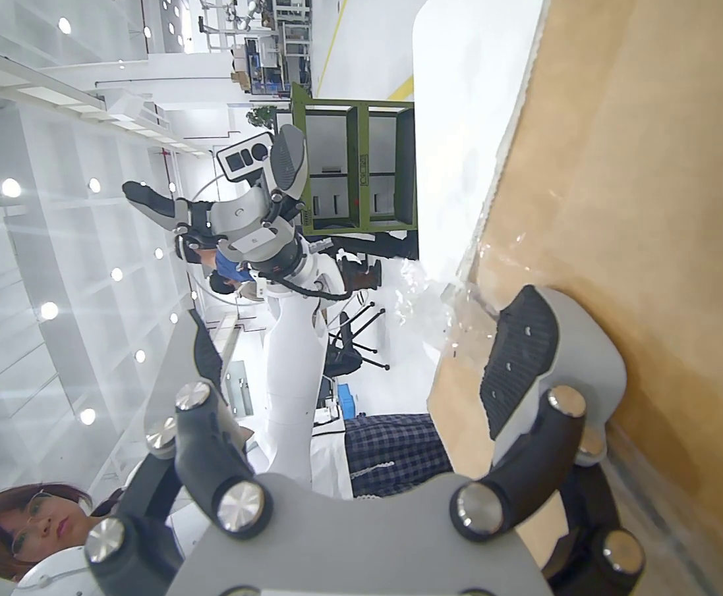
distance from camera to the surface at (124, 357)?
Somewhere near 4715 mm.
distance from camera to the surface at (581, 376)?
Somewhere near 73 mm.
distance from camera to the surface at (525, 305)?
Somewhere near 91 mm.
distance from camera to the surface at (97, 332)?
Somewhere near 4311 mm.
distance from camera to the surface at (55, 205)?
Somewhere near 3848 mm.
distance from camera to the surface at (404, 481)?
Somewhere near 686 mm.
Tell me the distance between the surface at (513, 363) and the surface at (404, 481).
My estimate is 713 mm.
